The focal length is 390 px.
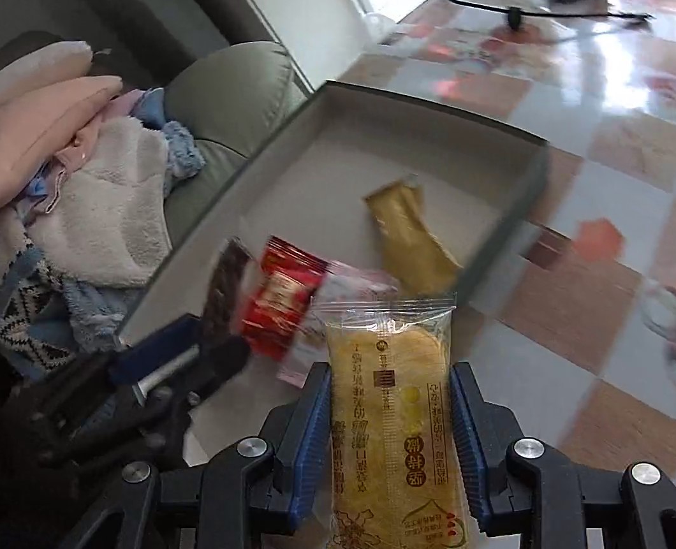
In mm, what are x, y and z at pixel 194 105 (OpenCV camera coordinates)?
(-283, -319, 673)

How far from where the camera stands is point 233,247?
204 millimetres

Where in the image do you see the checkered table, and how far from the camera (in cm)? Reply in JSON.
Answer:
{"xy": [643, 156], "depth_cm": 19.1}

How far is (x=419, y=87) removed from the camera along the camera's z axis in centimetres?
31.3

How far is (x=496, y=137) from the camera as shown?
222 mm

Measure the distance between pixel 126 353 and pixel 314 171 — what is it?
0.671 ft

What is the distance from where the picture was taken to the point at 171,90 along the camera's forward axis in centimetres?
77.0

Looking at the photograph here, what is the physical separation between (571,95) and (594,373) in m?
0.209

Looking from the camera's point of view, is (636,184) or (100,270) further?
(100,270)

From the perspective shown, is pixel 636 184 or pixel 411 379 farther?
pixel 636 184

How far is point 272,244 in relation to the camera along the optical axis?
24.9 centimetres

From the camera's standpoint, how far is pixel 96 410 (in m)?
0.173

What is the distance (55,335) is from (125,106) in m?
0.494

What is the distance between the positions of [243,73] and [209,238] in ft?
1.542

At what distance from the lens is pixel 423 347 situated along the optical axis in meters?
0.119

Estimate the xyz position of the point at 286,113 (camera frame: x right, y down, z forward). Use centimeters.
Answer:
(-9.8, -28.7, 66.4)

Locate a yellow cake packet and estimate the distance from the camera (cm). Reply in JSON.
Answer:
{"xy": [397, 437], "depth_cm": 10.7}

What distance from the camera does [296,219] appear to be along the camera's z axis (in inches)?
11.80

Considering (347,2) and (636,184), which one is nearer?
(636,184)
